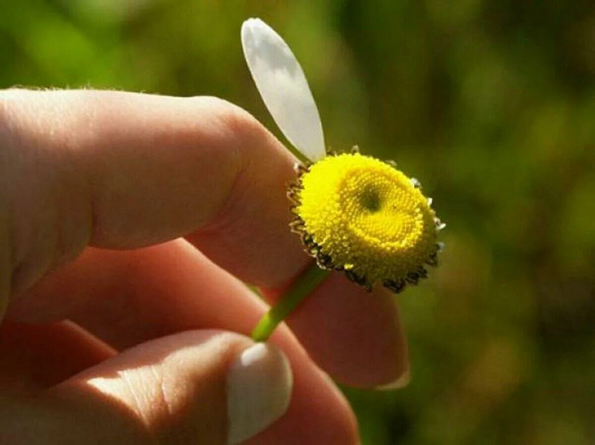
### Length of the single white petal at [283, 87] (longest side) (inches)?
0.6 inches

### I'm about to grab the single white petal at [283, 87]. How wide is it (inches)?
0.2 inches

